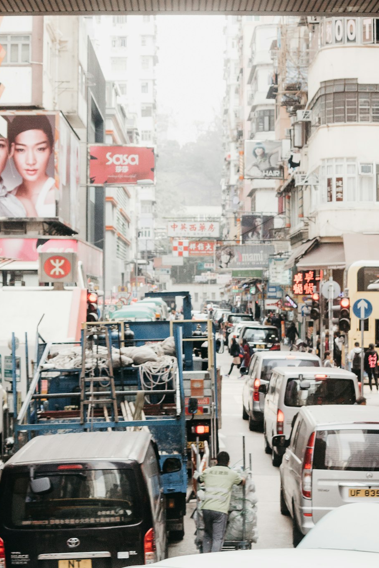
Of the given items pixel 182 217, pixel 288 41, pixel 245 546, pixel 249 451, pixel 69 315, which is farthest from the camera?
pixel 182 217

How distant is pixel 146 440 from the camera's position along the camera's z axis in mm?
7250

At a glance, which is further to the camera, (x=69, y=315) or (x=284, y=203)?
(x=284, y=203)

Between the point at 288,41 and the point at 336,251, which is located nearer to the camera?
the point at 336,251

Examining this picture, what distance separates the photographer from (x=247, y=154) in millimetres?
48499

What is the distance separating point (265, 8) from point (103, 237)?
2788 cm

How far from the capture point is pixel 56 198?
118 ft

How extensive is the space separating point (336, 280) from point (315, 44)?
10.6m

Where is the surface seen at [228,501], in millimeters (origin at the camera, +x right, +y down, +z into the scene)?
(390, 2184, 8073)

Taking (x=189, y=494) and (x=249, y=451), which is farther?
(x=249, y=451)

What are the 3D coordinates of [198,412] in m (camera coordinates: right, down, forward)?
(0.13, 1.96, 12.33)

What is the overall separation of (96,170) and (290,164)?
9.92 m

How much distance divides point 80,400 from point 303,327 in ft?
100

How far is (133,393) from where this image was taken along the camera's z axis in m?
9.88

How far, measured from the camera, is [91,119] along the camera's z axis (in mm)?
53975

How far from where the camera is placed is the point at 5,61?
3695 cm

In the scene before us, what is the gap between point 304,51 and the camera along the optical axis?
132 ft

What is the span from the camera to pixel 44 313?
61.8 ft

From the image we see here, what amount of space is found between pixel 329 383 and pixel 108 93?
187 ft

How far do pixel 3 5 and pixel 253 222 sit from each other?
4915cm

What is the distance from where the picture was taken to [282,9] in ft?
29.8

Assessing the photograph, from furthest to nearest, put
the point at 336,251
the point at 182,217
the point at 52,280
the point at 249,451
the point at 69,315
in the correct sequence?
the point at 182,217
the point at 336,251
the point at 52,280
the point at 69,315
the point at 249,451

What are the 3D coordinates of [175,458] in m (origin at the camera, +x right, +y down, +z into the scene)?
(-0.16, 1.95, 9.01)
